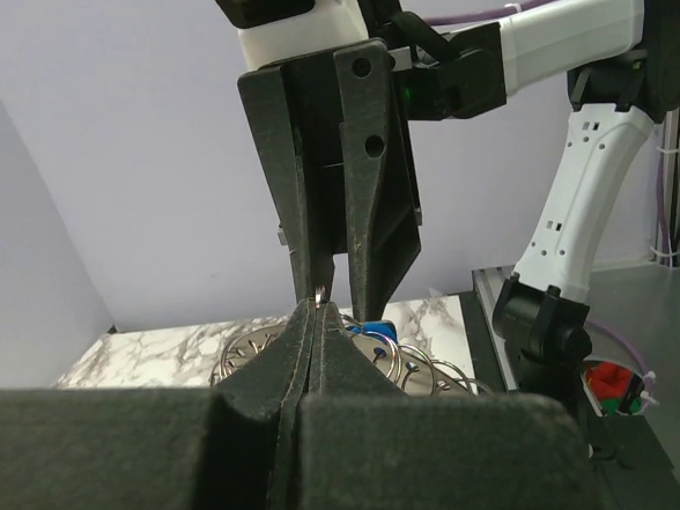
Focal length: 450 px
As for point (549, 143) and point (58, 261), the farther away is point (58, 261).
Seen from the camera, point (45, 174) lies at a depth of 82.2 centimeters.
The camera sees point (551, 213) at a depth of 46.3 centimeters.
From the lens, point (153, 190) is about 81.2 centimeters away.
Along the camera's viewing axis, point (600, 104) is 43.1 centimeters out.
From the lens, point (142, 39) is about 69.6 centimeters away.
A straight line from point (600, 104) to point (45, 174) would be 88.3 centimeters long.
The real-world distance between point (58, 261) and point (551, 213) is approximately 83.6 centimeters.
